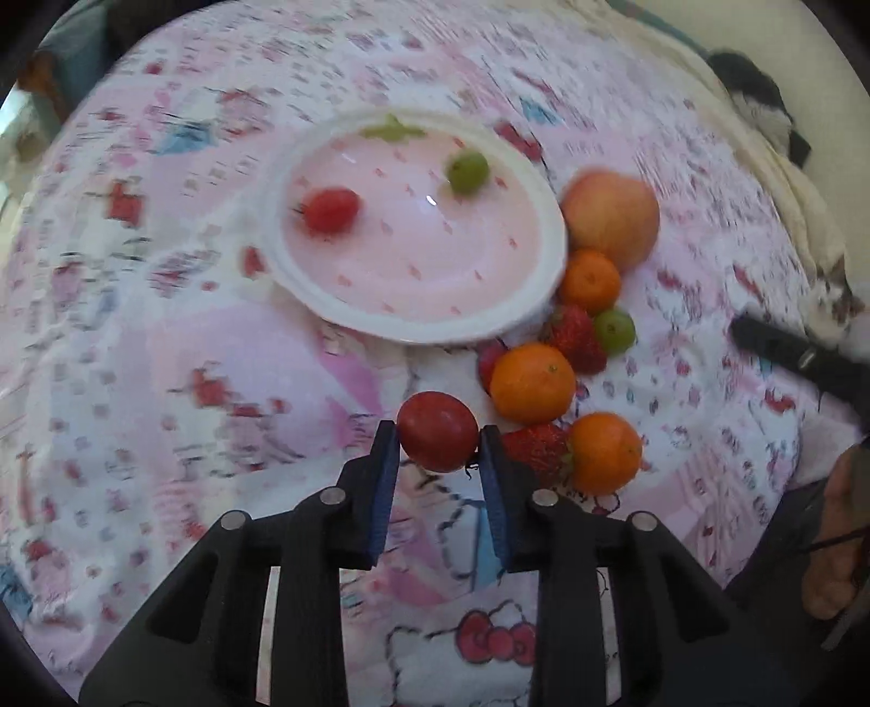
Input: Would it be a mistake to say the plate seen at x=427, y=266 is bigger than the small red tomato seen at x=436, y=428?
Output: no
Input: Suppose the small red tomato seen at x=436, y=428 exactly fills one box and the plate seen at x=427, y=266 exactly fills another. Which box holds the plate seen at x=427, y=266, the smaller box or the bigger box?
Output: the bigger box
